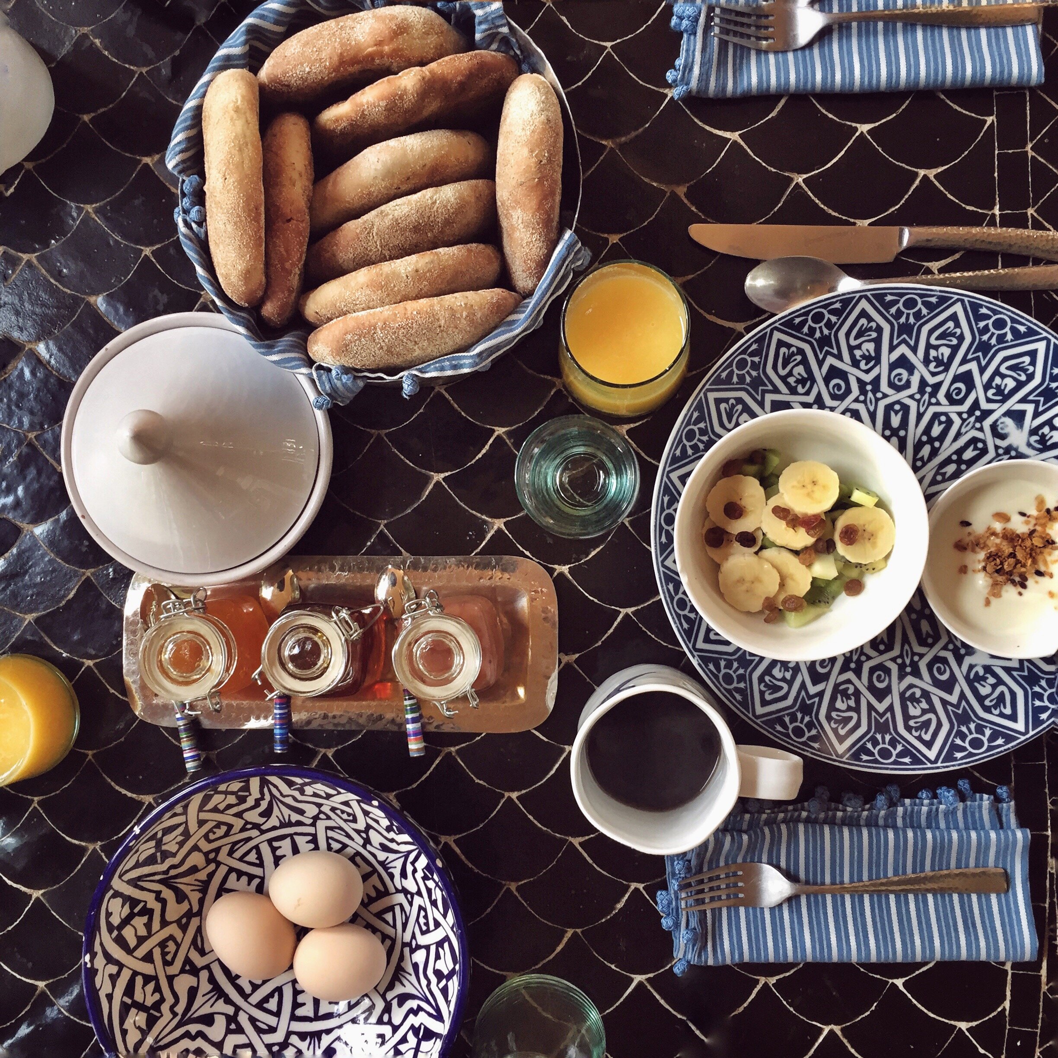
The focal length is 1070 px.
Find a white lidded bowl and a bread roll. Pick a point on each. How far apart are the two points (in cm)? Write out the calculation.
White lidded bowl: at (194, 452), depth ≈ 59.3 cm
Bread roll: at (234, 184), depth ≈ 56.6 cm
Offset across the image ≈ 14.3 cm
Depth offset = 59.3 - 56.6 = 2.7 cm
Total distance = √(offset across the image² + depth offset²) = √(14.3² + 2.7²) = 14.6 cm
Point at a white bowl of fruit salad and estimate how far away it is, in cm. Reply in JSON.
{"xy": [801, 535], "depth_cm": 60.6}
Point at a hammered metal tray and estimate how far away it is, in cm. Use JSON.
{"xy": [385, 695], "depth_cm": 67.7}
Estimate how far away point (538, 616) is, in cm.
67.4
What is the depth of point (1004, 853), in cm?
65.1
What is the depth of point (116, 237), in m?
0.683
